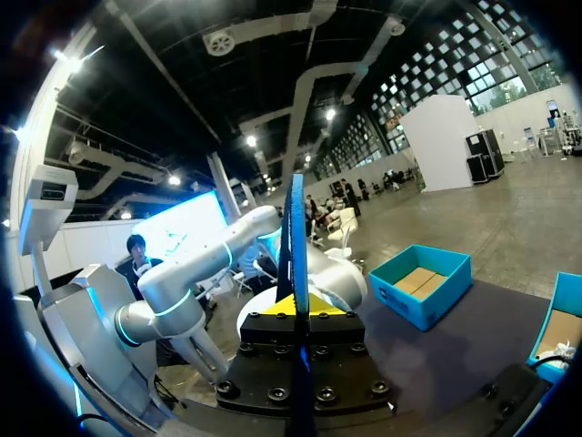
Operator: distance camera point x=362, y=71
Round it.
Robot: Estimated at 4.6 metres.
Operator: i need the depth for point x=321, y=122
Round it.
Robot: The depth is 6.5 metres.
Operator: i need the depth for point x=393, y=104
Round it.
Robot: Roughly 5.4 metres from the viewpoint.
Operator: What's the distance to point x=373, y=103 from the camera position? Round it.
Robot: Maybe 6.1 metres.
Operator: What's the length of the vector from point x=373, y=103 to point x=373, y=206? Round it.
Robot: ~4.2 metres
